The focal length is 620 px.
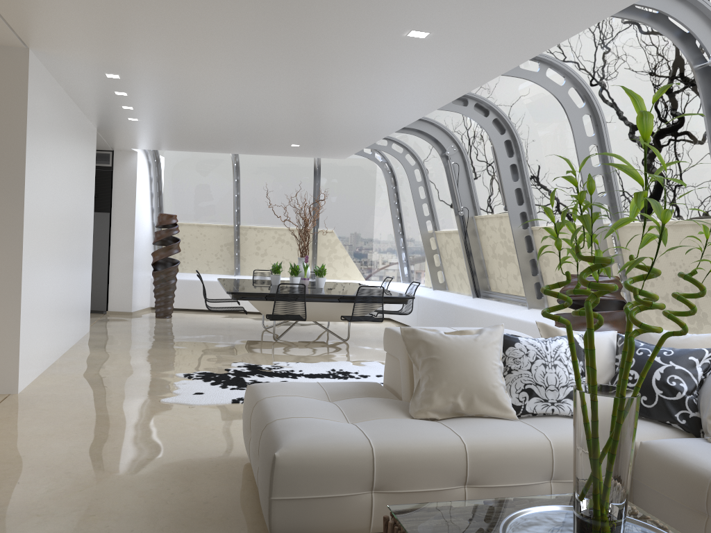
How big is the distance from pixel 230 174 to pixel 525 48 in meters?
8.19

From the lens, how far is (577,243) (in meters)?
2.19

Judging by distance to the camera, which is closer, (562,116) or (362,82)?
(362,82)

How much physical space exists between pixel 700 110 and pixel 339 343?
5.50 meters

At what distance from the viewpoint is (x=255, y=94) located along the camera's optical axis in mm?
6346

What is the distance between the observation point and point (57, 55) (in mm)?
5304

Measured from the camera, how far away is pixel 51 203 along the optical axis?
6.14m

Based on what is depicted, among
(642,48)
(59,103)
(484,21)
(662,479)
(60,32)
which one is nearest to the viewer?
(662,479)

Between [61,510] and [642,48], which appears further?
[642,48]

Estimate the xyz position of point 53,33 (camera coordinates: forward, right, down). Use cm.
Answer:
(472, -232, -179)

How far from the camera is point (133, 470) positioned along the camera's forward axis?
11.8 feet

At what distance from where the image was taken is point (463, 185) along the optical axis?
29.1 ft

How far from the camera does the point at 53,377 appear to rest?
5.86 metres

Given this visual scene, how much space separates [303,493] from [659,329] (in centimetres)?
163

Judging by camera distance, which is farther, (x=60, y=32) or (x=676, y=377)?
(x=60, y=32)

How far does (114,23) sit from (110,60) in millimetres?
1022

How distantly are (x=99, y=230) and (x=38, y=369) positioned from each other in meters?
5.47

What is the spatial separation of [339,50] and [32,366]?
156 inches

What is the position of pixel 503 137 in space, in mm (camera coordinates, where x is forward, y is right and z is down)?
(7401, 1782, -1556)

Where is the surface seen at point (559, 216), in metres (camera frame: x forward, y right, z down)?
(7.00, 2.32, -0.56)

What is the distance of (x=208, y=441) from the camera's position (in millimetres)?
4208

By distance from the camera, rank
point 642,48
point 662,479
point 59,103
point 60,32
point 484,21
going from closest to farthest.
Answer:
point 662,479 < point 484,21 < point 60,32 < point 642,48 < point 59,103

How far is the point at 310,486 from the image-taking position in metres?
2.69
